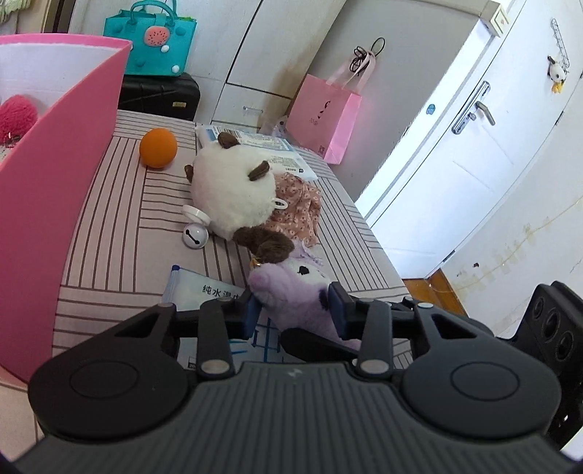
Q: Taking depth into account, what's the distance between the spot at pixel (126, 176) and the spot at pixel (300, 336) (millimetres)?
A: 212
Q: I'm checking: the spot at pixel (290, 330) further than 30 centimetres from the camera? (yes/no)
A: no
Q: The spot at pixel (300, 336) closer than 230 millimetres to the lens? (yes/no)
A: yes
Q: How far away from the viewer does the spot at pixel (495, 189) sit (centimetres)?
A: 108
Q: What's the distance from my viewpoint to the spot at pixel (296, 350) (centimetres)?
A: 15
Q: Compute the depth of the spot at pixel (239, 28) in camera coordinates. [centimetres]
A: 84
